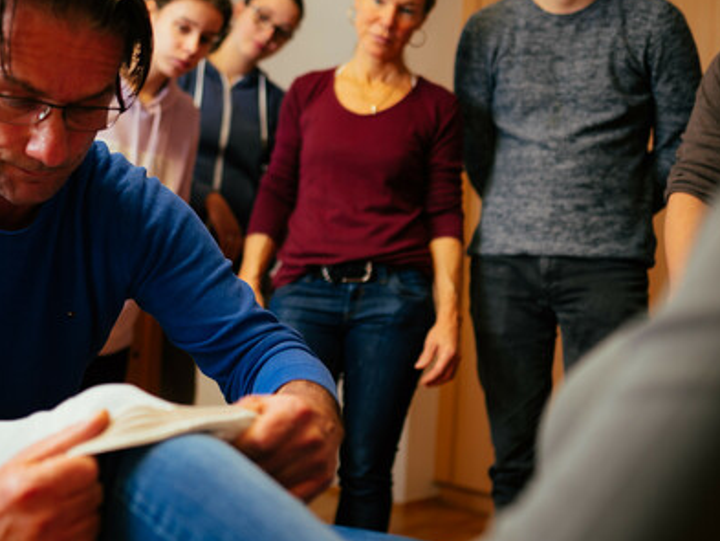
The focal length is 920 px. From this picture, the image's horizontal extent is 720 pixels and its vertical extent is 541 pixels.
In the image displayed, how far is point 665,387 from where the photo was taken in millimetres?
382

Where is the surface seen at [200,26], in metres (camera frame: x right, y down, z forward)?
(-0.35, -0.53, 1.96)

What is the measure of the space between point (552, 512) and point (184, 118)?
177 cm

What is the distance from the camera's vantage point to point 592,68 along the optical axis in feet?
5.88

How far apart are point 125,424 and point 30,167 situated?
1.32 ft

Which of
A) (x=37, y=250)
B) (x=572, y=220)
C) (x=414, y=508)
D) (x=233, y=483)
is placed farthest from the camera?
(x=414, y=508)

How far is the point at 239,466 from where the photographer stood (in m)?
0.63

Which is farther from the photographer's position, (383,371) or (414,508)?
(414,508)

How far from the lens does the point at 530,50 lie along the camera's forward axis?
186 centimetres

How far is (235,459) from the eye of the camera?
2.11 feet

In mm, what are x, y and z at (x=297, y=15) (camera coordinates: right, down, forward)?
(-160, -653, 2338)

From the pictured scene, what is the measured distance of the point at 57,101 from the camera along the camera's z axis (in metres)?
0.94

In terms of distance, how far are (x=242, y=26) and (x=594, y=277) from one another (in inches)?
44.8

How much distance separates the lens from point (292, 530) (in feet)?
1.88

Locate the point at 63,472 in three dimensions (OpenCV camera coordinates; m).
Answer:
(-0.20, 0.14, 0.63)

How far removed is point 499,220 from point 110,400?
1.25 metres

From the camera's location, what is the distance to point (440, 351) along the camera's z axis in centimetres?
183

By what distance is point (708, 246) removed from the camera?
402mm

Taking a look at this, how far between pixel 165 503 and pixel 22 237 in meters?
0.49

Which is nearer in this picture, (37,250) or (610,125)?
(37,250)

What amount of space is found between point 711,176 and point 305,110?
86 cm

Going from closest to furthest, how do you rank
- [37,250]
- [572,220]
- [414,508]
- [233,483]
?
[233,483] < [37,250] < [572,220] < [414,508]

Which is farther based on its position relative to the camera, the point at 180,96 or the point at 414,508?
the point at 414,508
